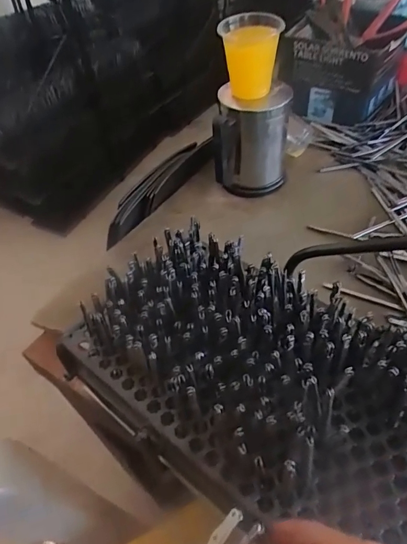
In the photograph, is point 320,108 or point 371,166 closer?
point 371,166

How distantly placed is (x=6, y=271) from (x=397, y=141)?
1.001m

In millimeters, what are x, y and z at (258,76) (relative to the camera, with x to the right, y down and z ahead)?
(54, -192, 405)

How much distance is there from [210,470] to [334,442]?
72 millimetres

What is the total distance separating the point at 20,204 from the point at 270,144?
991mm

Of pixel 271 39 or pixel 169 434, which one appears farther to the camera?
pixel 271 39

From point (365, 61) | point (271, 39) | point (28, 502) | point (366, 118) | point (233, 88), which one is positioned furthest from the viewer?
point (366, 118)

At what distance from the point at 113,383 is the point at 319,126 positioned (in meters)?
0.445

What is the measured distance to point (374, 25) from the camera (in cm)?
53.1

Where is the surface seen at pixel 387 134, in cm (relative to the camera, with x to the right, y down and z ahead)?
(23.5, -17.4, 52.5)

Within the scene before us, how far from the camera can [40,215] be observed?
1266 mm

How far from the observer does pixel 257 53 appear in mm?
386

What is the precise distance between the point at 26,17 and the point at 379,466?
48.48 inches

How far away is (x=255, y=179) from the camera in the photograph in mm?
481

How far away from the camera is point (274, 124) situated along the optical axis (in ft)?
1.402

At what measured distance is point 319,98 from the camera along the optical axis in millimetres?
548

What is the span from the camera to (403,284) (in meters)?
0.382

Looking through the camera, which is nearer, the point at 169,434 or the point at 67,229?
the point at 169,434

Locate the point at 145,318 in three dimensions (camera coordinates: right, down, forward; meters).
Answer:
(-0.037, 0.029, 0.260)

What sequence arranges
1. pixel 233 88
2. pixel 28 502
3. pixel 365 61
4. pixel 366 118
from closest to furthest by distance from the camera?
1. pixel 28 502
2. pixel 233 88
3. pixel 365 61
4. pixel 366 118

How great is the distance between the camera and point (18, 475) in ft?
0.919

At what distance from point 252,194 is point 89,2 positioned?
990 mm

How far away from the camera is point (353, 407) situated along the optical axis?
243 mm
